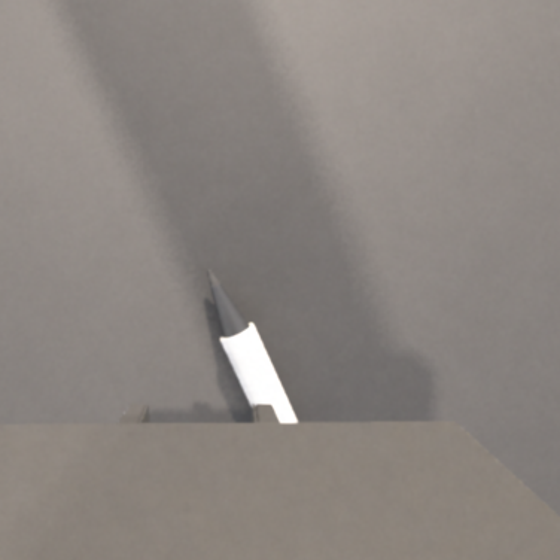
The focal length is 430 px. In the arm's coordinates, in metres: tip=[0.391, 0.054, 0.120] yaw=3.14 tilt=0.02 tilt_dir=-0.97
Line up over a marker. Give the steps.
Marker: at (247, 355)
Where the gripper would land: (210, 363)
Error right in the image ≈ 0.016 m
Error up in the image ≈ 0.009 m
Image right, in the arm's axes = (cos(yaw), sin(yaw)) = (cos(3.14), sin(3.14)) = (-1.000, 0.002)
Image up, in the arm's axes = (-sin(yaw), cos(yaw)) = (-0.002, -1.000)
Move = error right × image right + error up × image up = 0.016 × (-1.000, 0.002) + 0.009 × (-0.002, -1.000) = (-0.016, -0.009) m
Goal = tip + move = (0.391, 0.054) + (-0.016, -0.009) = (0.375, 0.045) m
Distance to move = √((-0.016)² + (-0.009)²) = 0.018 m
Lined up to begin with (within 0.02 m)? 0.018 < 0.02, so yes
